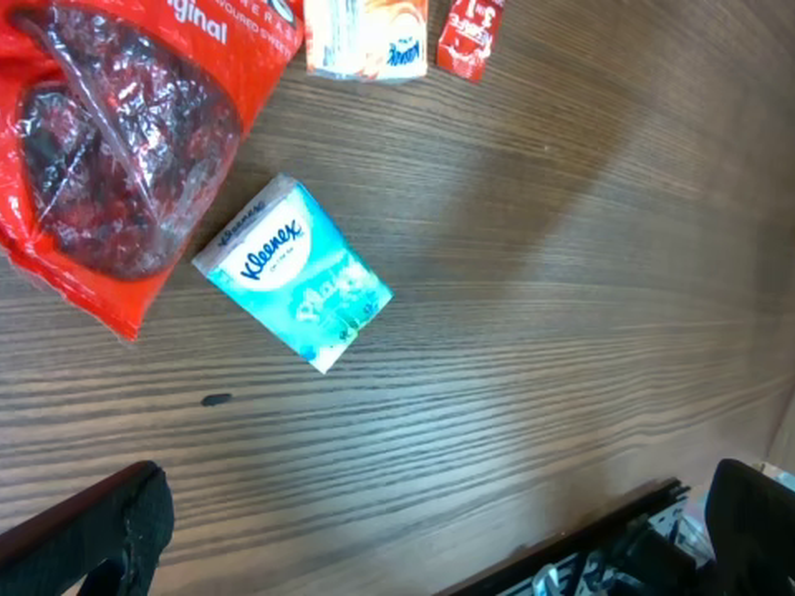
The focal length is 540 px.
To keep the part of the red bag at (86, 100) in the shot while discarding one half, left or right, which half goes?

right

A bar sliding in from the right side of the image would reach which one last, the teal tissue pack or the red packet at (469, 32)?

the teal tissue pack

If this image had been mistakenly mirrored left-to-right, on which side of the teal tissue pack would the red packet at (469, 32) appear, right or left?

left

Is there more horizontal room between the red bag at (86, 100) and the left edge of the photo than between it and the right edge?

no

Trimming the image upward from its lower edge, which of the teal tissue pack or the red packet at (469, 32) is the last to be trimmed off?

the red packet

